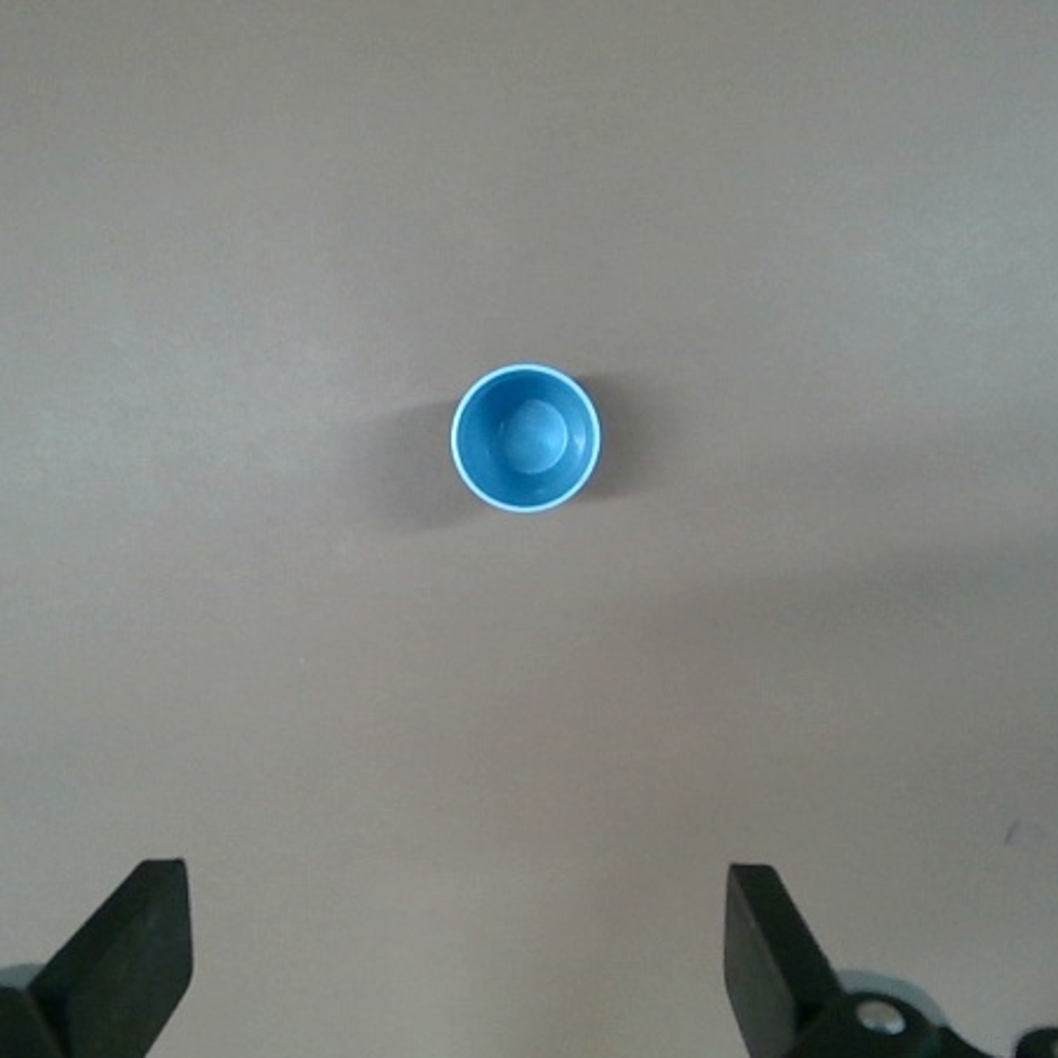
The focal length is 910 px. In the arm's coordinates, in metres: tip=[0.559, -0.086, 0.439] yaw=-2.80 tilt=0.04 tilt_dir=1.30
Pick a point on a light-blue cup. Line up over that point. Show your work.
Light-blue cup: at (525, 443)
Spot straight below the gripper: (515, 588)
Offset right in the picture ≈ 0.009 m
Offset up in the picture ≈ 0.093 m
Picture right, in the arm's axes = (cos(yaw), sin(yaw)) = (cos(-2.80), sin(-2.80)) = (-0.942, -0.335)
Picture up, in the arm's axes = (-sin(yaw), cos(yaw)) = (0.335, -0.942)
Move = offset right × picture right + offset up × picture up = 0.009 × (-0.942, -0.335) + 0.093 × (0.335, -0.942) = (0.023, -0.091) m
New position = tip + move = (0.559, -0.086) + (0.023, -0.091) = (0.582, -0.177) m
Distance to move = √(0.023² + (-0.091)²) = 0.094 m
Lined up before moving (within 0.02 m)? 0.094 ≥ 0.02, so no
